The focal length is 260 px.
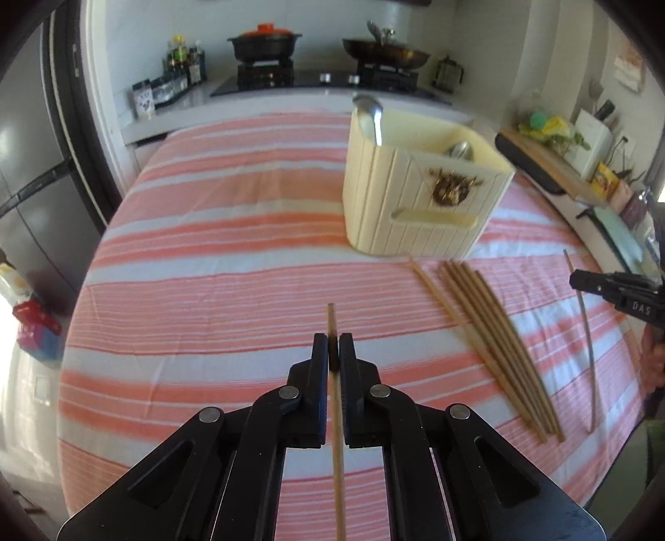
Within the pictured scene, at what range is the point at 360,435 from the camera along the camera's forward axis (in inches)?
2.44

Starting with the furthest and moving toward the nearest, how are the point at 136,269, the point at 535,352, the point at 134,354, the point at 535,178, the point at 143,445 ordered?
the point at 535,178 > the point at 136,269 > the point at 535,352 > the point at 134,354 > the point at 143,445

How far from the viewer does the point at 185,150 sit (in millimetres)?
408

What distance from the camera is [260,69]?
1.990 feet

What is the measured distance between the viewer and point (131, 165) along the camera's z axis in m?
0.503

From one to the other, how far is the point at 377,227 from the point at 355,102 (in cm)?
15.4

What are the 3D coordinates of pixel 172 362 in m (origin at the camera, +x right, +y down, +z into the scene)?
(-0.135, 0.075, 0.181)

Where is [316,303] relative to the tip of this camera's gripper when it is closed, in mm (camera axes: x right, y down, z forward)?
(-12, -10, 100)

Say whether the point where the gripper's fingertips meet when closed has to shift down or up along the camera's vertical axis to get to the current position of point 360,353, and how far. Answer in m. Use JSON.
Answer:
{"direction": "down", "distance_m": 0.030}

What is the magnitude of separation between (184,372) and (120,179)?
0.629 metres

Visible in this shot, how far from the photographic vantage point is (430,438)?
61 mm

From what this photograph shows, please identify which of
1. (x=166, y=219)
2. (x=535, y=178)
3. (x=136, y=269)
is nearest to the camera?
(x=136, y=269)

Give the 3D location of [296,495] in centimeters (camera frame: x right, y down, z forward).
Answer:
(-2.4, 15.5, 13.1)

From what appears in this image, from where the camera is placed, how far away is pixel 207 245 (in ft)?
0.854

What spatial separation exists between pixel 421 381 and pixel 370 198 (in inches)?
6.46

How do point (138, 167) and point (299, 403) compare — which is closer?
point (299, 403)

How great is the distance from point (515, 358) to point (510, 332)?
3.0 cm

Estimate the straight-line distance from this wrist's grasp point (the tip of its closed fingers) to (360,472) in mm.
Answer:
111

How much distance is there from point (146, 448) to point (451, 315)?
302 millimetres

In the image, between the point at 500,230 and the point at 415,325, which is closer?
the point at 415,325

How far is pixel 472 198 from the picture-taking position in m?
0.209

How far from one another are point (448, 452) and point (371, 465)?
12.9cm

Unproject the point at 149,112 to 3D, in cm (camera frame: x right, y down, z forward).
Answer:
(-49.5, -44.5, 46.3)

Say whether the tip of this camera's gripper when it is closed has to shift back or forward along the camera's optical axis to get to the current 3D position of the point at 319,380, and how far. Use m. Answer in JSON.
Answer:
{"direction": "back", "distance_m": 0.049}

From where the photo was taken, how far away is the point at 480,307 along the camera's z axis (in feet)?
0.783

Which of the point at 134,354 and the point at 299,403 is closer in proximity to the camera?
the point at 299,403

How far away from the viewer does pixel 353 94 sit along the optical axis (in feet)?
1.799
